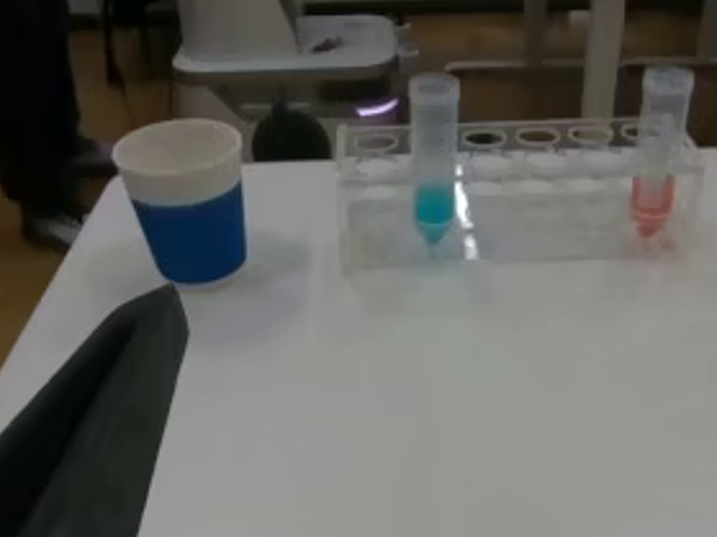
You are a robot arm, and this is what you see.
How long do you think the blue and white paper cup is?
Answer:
Around 104 millimeters
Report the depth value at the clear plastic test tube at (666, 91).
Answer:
Around 502 millimeters
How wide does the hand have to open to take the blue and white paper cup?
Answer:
Around 62 millimeters
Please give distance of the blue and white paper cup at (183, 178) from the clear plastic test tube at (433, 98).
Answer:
Around 153 millimeters
